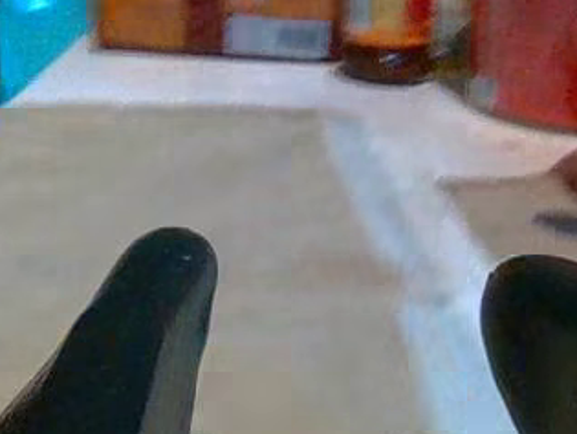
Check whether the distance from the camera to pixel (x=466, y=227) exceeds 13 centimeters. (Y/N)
Y.
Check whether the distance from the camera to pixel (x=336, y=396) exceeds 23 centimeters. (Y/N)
N.
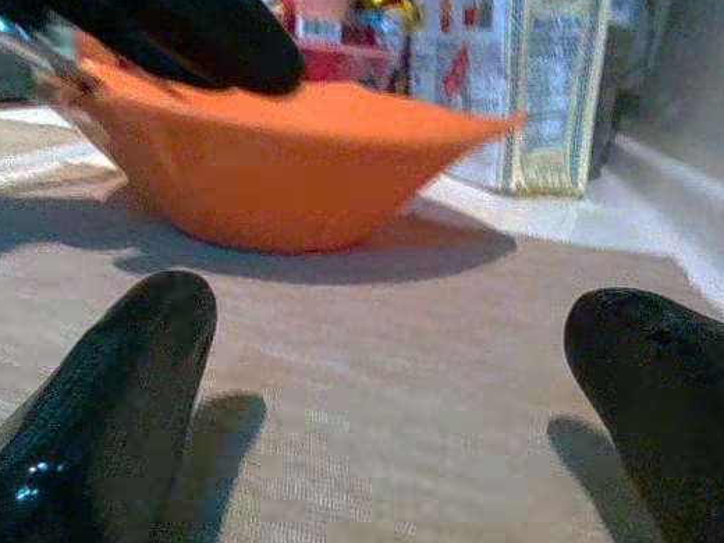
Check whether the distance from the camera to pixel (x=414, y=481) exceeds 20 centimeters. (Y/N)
N.
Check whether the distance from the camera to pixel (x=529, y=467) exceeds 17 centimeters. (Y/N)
N.
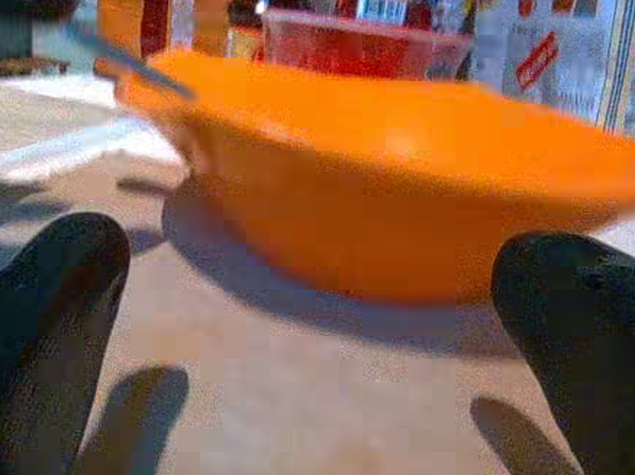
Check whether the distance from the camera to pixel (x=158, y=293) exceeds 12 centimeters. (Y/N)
Y.
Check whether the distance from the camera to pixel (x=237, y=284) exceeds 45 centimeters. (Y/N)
N.
